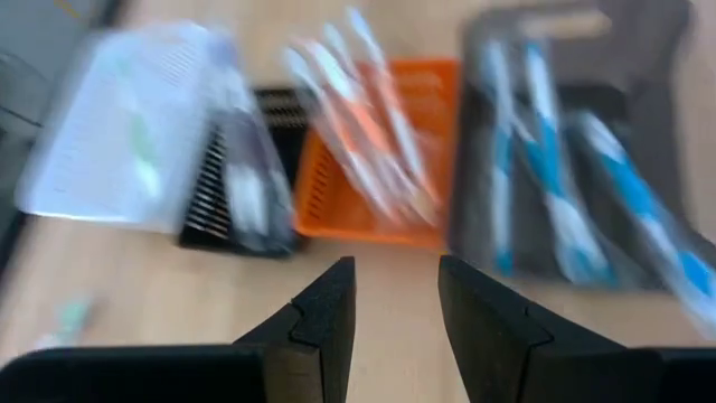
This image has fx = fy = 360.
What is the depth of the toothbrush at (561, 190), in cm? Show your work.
Actual size ≈ 15.2 cm
Edges: (526, 81), (590, 282)
Size in pixels = sqrt((590 - 526)^2 + (282 - 81)^2) = 211 px
Depth = focal length * actual size / size in pixels = 360 * 15.2 / 211 = 25.9 cm
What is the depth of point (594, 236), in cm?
25.1
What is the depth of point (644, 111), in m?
0.269
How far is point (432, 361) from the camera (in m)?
0.265
